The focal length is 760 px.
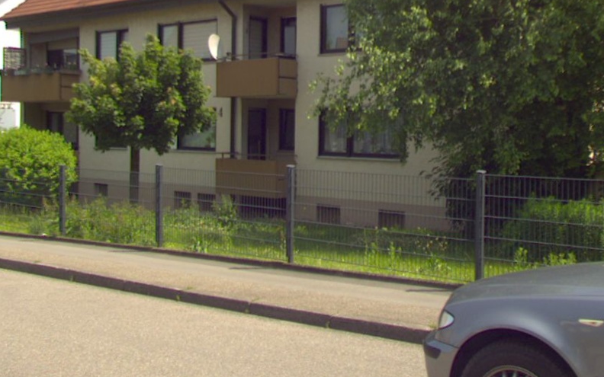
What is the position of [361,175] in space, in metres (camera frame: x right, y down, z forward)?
(1.51, -0.33, 19.31)

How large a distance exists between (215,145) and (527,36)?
42.5 feet

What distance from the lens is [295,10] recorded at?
2182 centimetres

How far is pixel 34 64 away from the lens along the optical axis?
29190 millimetres

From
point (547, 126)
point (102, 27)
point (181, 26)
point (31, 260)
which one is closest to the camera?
point (31, 260)

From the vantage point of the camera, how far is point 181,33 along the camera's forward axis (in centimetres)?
2333

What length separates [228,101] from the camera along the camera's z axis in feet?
72.5

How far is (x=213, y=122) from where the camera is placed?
17.8 m

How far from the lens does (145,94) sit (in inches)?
642

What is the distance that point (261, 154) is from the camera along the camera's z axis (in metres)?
22.8

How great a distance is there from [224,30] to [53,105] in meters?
9.85

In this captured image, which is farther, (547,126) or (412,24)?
(547,126)

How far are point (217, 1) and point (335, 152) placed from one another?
5.49 meters

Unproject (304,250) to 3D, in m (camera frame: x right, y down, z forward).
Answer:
(0.04, 0.95, 12.27)

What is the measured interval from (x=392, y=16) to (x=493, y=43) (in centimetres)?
161

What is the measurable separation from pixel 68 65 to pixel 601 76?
22.1 m

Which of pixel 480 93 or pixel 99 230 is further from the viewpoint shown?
pixel 99 230

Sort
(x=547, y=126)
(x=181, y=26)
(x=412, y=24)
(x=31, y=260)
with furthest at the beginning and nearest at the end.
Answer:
(x=181, y=26)
(x=547, y=126)
(x=412, y=24)
(x=31, y=260)

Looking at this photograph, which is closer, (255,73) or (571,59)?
(571,59)

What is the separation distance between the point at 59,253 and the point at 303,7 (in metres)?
11.2

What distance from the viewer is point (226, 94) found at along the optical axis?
20.8 metres

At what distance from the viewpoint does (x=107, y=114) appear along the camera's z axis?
15.9 meters

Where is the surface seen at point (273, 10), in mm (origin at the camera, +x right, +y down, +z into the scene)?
(-843, -5145, 22286)
